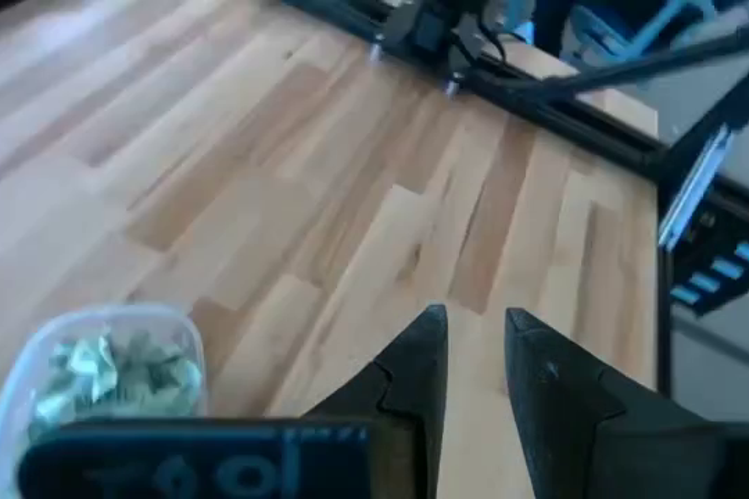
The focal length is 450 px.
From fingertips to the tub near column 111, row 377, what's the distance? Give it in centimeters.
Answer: 25.5 cm
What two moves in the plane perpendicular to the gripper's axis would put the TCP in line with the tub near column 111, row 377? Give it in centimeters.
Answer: 20.1 cm to the left / 10.0 cm down
